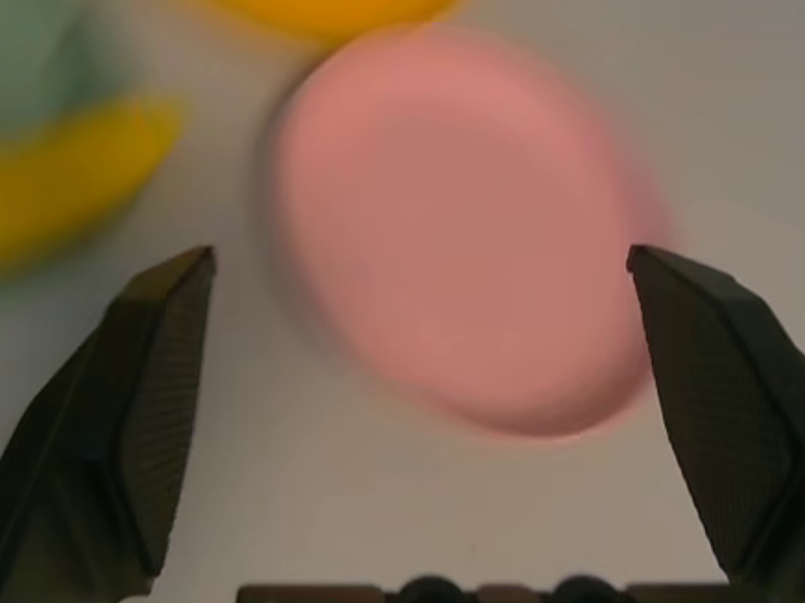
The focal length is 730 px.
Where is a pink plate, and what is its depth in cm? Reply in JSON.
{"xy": [460, 201], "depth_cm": 32.4}
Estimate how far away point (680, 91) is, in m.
0.408
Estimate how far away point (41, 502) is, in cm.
7.4
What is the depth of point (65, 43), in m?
0.297
